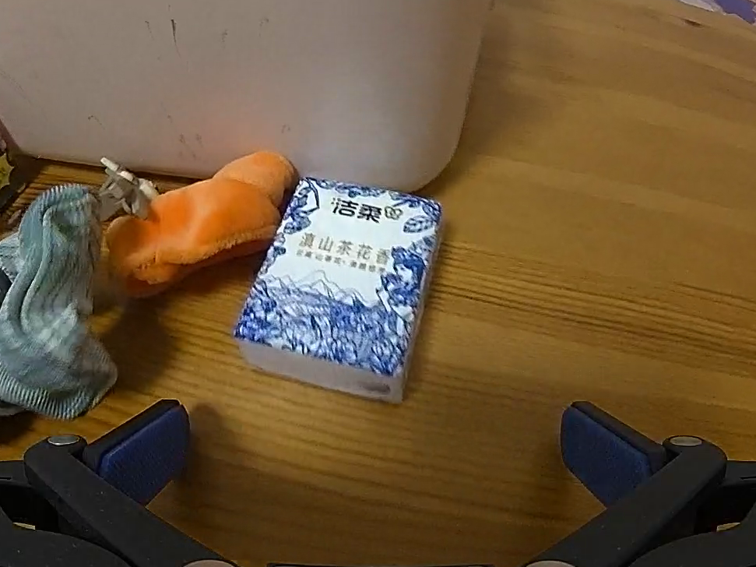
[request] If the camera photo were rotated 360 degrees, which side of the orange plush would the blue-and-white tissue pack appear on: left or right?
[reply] right
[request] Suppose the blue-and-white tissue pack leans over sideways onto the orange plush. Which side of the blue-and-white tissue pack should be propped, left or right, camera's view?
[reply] left
